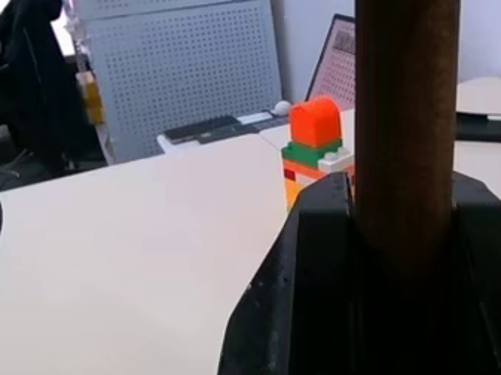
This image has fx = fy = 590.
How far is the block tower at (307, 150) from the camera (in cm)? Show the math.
True size ≈ 5.6 cm
Opposite edges: (282, 158), (341, 141)
Size in the image = √((341 - 282)² + (158 - 141)²) = 61 px
Distance from the camera = focal length × true size / size in the image = 590 × 5.6 / 61 = 54.2 cm
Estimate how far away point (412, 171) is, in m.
0.069
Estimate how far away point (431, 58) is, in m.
0.067
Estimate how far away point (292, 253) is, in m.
0.070
